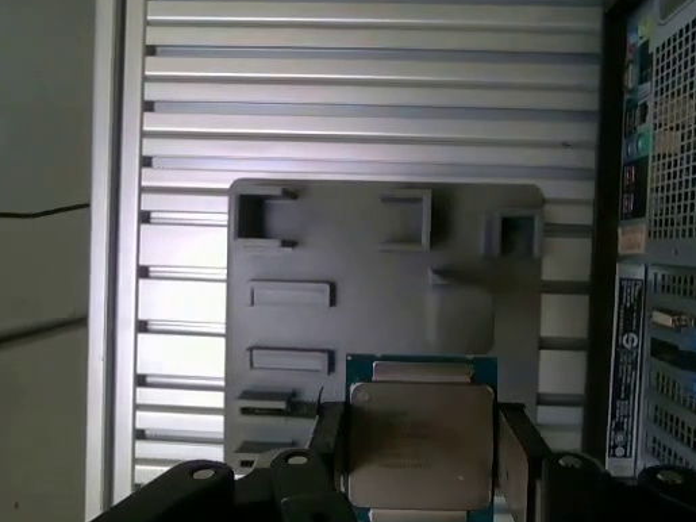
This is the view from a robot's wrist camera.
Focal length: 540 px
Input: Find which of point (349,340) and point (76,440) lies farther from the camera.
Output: point (76,440)
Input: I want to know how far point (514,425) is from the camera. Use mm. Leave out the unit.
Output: 140
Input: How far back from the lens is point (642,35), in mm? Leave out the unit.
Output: 312
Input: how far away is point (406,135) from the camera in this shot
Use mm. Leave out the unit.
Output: 371
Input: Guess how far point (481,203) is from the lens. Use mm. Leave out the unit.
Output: 361
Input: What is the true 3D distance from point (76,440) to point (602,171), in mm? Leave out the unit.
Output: 1349
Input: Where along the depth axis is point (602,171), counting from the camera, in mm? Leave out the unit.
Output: 343
